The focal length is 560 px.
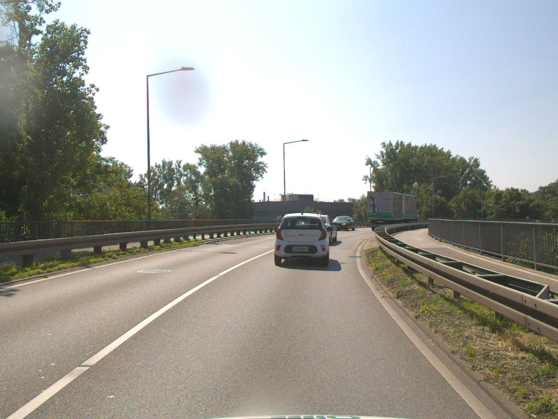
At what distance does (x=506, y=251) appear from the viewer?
48.5 feet

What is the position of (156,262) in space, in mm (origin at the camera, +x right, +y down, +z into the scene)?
(-3532, 1461, 16293)

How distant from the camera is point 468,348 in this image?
589cm

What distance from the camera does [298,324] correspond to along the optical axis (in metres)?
7.64

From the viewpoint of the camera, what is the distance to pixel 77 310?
828 cm

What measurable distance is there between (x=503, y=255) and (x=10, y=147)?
14626mm

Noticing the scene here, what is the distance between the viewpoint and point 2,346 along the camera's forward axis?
613 centimetres

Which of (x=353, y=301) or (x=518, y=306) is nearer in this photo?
(x=518, y=306)

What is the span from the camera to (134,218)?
103 ft

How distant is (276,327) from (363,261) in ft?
34.5

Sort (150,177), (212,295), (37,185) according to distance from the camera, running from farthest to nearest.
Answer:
(150,177) > (37,185) > (212,295)

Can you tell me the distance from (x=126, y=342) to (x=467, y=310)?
4417 millimetres

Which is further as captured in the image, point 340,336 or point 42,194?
point 42,194

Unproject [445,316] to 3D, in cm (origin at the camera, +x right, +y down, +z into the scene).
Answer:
(217, 132, 734)

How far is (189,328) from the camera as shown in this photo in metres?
7.21

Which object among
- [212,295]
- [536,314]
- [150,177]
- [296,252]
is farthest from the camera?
[150,177]

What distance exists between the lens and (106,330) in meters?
7.07

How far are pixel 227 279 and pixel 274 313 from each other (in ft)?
14.1

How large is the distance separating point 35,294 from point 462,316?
7.22 meters

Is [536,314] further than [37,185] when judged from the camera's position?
No

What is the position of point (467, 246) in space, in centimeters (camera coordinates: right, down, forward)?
(667, 124, 1981)

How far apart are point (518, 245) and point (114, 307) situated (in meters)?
9.92

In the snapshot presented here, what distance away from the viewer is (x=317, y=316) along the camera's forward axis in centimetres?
808
